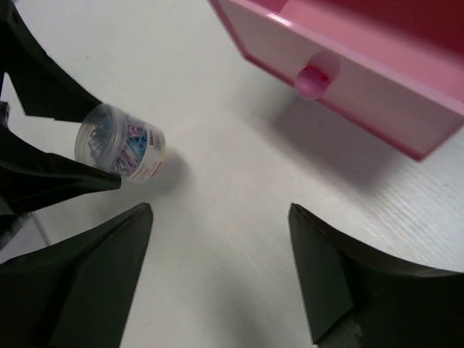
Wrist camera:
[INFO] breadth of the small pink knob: 19 millimetres
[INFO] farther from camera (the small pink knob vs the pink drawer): the pink drawer
